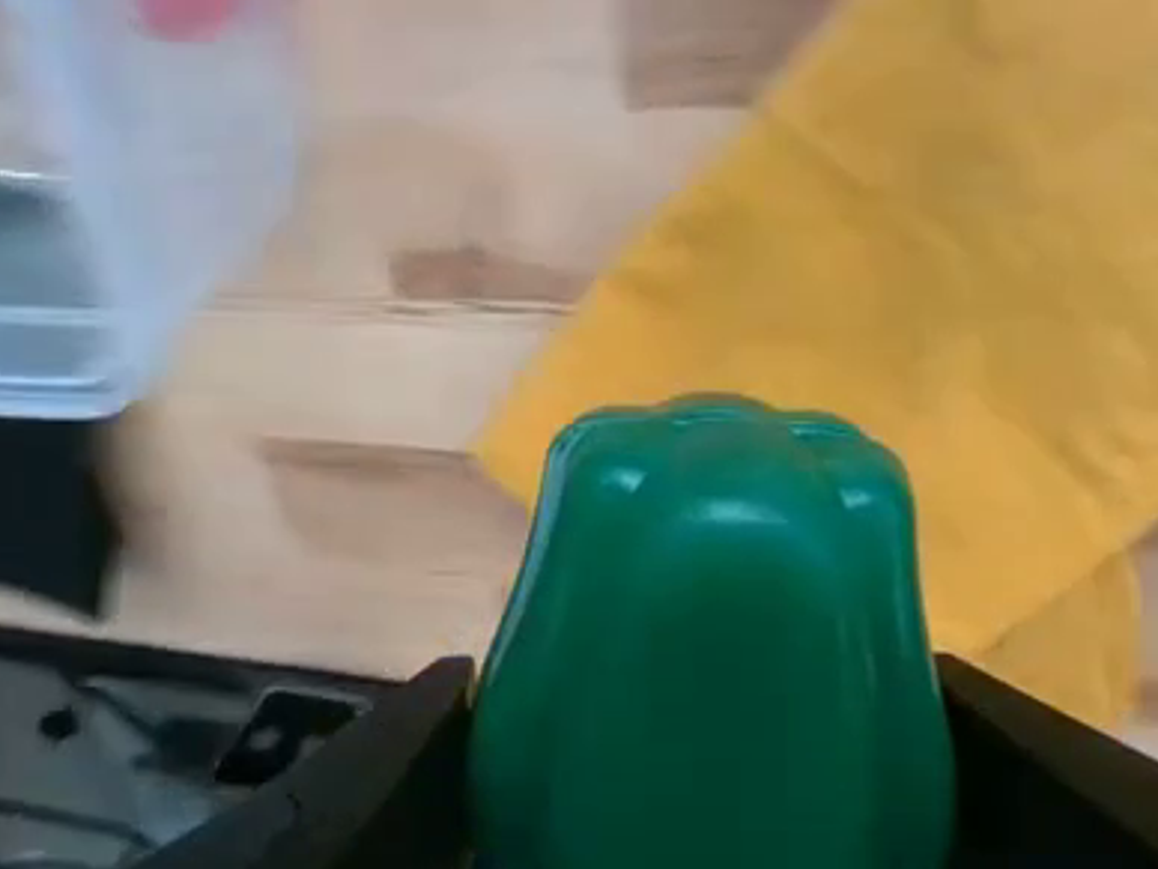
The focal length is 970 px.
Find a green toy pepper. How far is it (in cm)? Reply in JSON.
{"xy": [708, 652], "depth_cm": 7.7}
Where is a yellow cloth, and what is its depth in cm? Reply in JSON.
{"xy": [1135, 294], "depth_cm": 18.6}
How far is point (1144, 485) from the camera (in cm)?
20.5
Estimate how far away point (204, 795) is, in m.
0.315
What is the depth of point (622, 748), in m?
0.080
